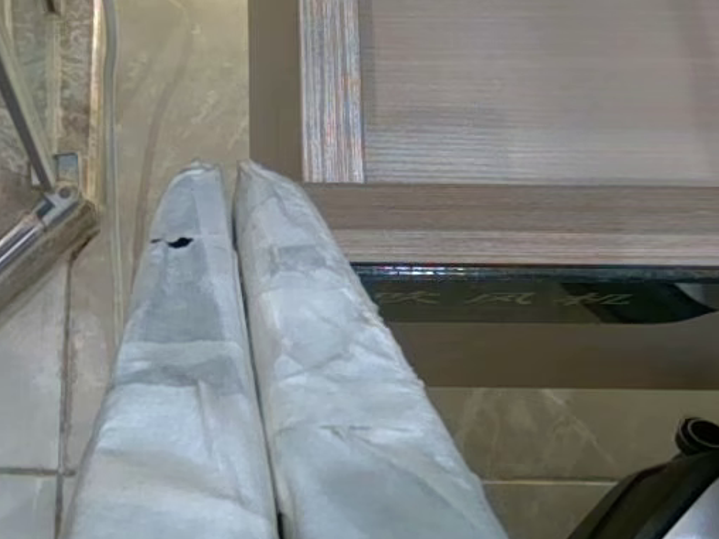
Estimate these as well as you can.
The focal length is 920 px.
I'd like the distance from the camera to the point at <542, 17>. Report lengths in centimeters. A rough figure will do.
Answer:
38
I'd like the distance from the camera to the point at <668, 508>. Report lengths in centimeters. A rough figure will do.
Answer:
39
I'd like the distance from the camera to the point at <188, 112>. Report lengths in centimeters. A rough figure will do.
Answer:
58
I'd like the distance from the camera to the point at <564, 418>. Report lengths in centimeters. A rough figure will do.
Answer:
58
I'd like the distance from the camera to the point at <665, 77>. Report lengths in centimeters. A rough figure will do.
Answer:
39
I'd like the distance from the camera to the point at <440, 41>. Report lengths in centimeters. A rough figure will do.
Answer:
37
